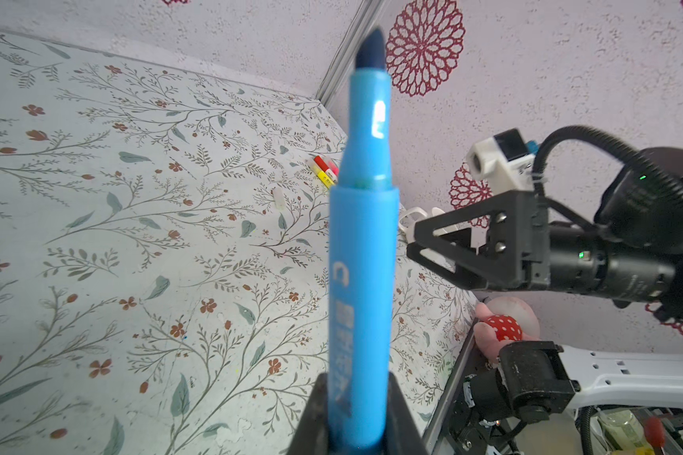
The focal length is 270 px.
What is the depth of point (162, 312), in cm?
26.6
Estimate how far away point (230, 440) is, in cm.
24.1
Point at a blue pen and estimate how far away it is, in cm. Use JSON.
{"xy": [362, 195], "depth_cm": 5.2}
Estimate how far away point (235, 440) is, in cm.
24.2
